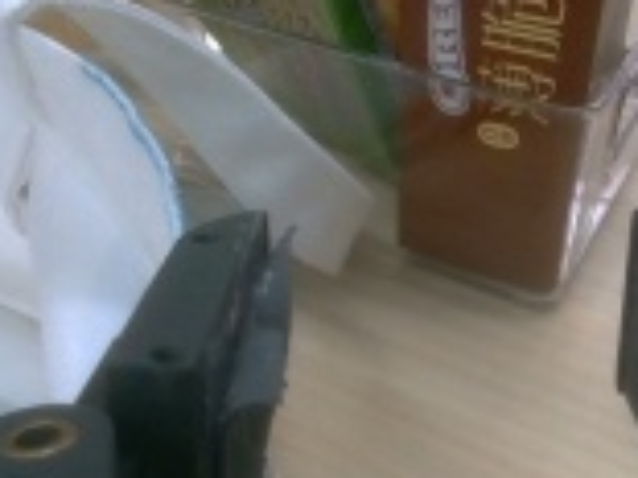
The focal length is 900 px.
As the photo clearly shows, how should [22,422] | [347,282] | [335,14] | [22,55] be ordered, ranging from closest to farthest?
[22,422], [22,55], [335,14], [347,282]

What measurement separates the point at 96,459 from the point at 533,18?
188mm

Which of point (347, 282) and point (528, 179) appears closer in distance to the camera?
point (528, 179)

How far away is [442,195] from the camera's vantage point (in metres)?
0.28

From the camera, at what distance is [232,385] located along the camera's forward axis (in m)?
0.08

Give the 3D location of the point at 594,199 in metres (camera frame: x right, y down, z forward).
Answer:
(0.090, -0.013, 0.285)

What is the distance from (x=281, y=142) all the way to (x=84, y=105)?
49mm

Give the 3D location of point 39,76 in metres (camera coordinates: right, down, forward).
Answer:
(-0.053, -0.031, 0.175)

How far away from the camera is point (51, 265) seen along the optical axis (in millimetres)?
196

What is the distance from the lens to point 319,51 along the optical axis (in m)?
0.26

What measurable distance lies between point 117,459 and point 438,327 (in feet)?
0.73

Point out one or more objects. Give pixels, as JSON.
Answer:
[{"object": "clear tray", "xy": [611, 113]}]

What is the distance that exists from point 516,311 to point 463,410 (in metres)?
0.04

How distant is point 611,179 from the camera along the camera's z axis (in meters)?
0.31

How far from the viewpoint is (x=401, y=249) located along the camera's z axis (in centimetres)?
30.4

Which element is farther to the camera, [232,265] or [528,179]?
[528,179]

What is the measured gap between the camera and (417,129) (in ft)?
0.86

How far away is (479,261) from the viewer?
28.7 cm
